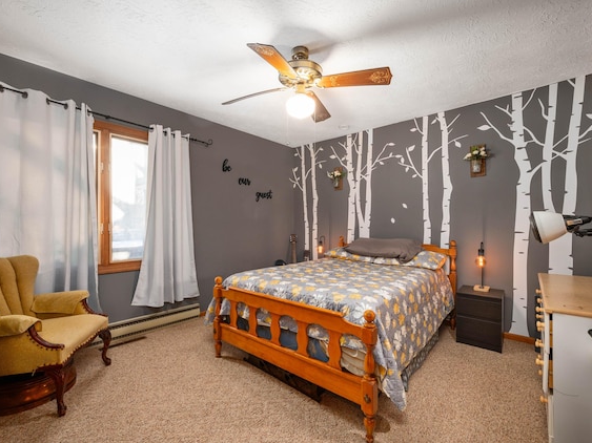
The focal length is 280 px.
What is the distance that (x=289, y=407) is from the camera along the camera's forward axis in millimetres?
1917

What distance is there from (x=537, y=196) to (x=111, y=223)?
4509 millimetres

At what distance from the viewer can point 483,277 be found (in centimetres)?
321

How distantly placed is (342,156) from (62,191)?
3511 mm

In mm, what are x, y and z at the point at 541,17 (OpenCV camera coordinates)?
(1653, -1378, 1895)

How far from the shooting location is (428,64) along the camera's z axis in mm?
2457

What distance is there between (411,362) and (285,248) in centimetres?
305

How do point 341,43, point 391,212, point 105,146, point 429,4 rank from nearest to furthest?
point 429,4
point 341,43
point 105,146
point 391,212

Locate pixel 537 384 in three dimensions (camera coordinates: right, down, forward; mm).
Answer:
(1864, 1260, 2153)

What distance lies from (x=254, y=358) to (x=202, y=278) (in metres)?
1.57

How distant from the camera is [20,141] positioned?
2399mm

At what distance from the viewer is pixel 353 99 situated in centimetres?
315

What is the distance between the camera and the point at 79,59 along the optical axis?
2.43 m

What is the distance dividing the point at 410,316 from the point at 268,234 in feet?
9.60

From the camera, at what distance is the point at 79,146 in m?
2.72

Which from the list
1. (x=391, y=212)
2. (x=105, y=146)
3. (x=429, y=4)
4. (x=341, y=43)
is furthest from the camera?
(x=391, y=212)

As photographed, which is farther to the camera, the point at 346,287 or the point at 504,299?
the point at 504,299

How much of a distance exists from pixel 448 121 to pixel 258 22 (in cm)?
261

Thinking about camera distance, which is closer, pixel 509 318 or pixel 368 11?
pixel 368 11

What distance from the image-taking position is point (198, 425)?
176 centimetres

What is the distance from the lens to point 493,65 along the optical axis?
2467 mm

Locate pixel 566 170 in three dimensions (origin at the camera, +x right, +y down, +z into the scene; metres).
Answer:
(2.67, -0.50, 2.77)

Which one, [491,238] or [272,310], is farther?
[491,238]
